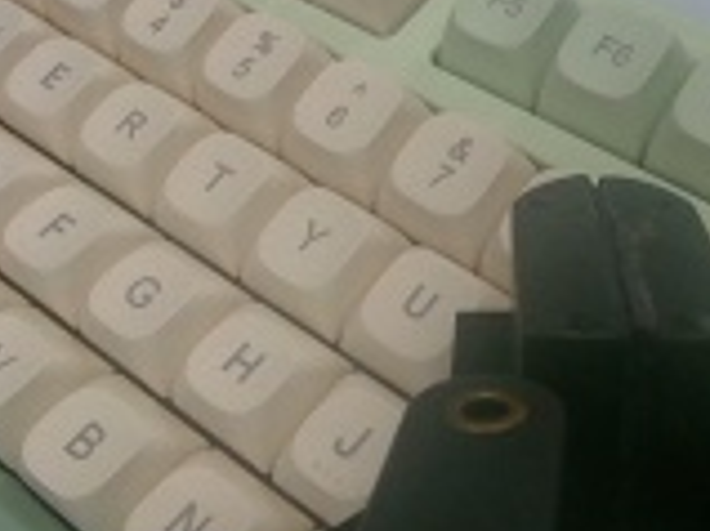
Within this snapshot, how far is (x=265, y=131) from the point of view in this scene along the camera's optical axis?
5.87 inches

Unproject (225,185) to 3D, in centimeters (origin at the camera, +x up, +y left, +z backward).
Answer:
(1.1, 1.8, -14.3)

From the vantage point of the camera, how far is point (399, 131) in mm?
139

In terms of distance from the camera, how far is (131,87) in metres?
0.157

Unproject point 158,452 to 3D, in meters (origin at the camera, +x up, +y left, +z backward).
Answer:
(-0.023, 0.023, -0.124)

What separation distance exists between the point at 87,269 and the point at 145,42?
4.0cm

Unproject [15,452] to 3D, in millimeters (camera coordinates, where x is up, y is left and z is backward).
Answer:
(-24, 42, -131)

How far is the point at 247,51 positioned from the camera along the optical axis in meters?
0.152

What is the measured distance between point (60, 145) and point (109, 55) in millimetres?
19

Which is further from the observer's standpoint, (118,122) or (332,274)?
(118,122)

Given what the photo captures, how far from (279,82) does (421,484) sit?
9.3 cm

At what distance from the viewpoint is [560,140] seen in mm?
138

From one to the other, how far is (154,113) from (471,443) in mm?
99

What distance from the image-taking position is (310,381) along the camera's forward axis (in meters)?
0.124

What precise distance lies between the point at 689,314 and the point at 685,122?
0.053 metres

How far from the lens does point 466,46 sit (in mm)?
145

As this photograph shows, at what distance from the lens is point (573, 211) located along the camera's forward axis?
100mm

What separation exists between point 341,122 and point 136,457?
0.053 meters

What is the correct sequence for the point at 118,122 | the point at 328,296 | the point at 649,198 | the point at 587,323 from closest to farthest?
the point at 587,323, the point at 649,198, the point at 328,296, the point at 118,122

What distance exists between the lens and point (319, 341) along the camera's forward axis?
133 millimetres

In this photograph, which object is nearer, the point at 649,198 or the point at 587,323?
the point at 587,323

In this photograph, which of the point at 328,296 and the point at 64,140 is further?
the point at 64,140

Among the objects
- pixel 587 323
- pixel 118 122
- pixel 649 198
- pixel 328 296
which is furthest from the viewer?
pixel 118 122
